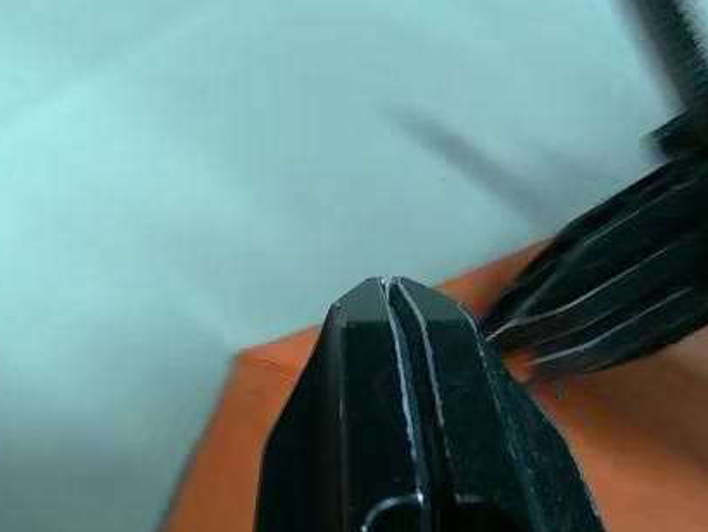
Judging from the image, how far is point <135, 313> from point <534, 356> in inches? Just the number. 3.3
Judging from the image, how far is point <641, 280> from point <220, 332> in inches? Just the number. 3.5
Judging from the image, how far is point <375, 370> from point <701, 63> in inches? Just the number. 4.7
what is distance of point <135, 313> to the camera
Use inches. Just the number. 5.7
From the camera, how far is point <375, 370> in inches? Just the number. 2.7
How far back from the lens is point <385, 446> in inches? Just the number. 2.4
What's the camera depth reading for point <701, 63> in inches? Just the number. 5.8
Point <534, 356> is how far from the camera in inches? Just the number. 5.6
